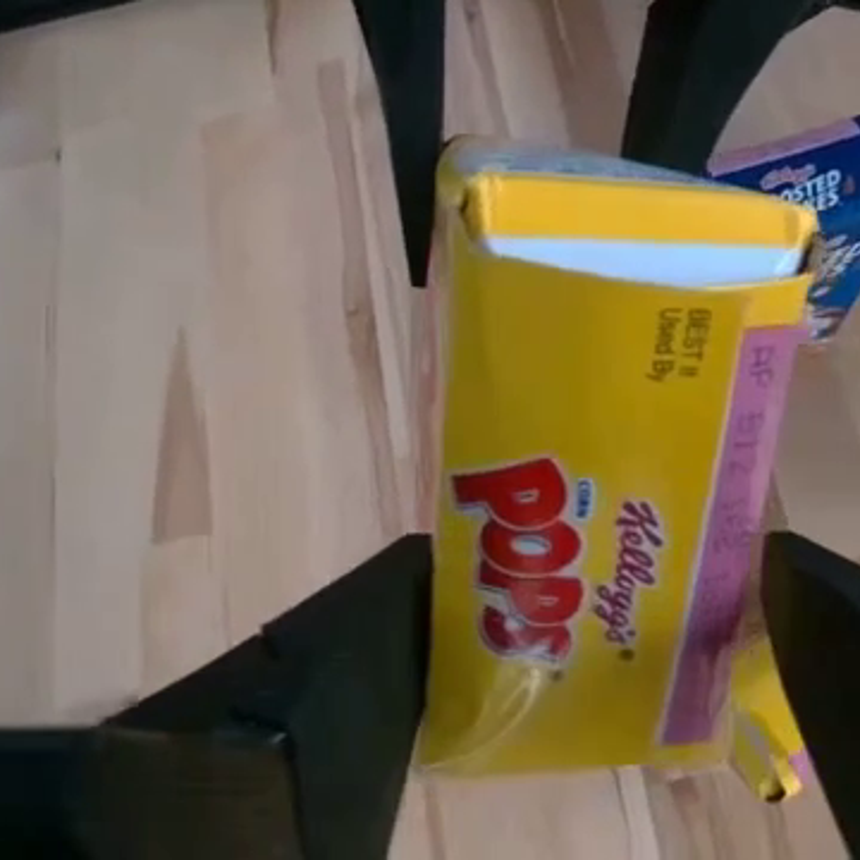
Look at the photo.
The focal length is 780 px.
Distance from the end of the fingers to the blue cereal box at (x=820, y=168), please. Give it in cm. Number only.
20.8

Looking at this frame, how far are the fingertips from the yellow cereal box at (x=629, y=278) in cm? Number only.
4.9

